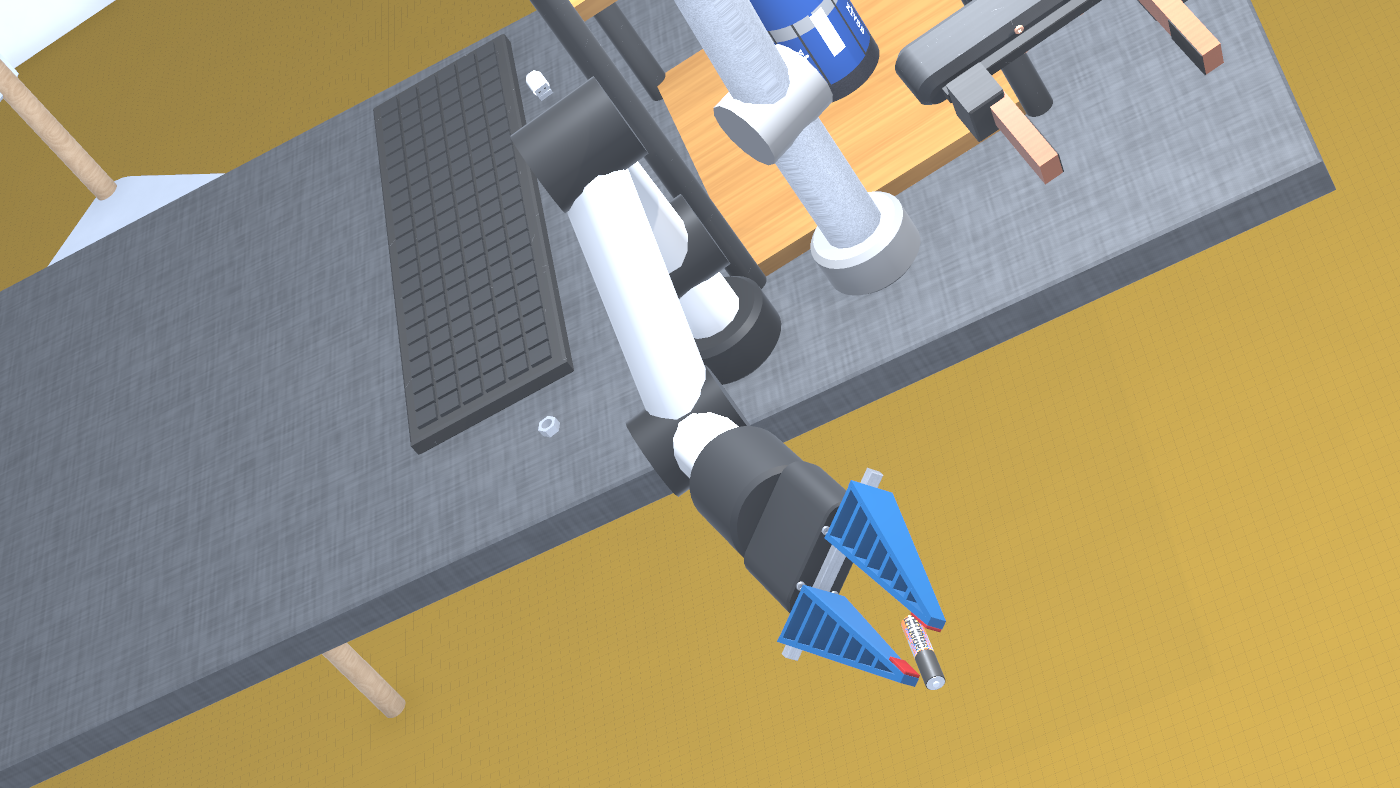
Of the pair the battery at (923, 653) and the keyboard at (467, 248), the one farther out is the keyboard.
Of the pair the plug at (538, 85) and the nut at (549, 426), the one farther out is the plug.
Of the pair the point at (708, 2) and the point at (1119, 548), the one farther out is the point at (1119, 548).
Of the pair the point at (939, 483) and the point at (475, 345), the one farther out is the point at (939, 483).
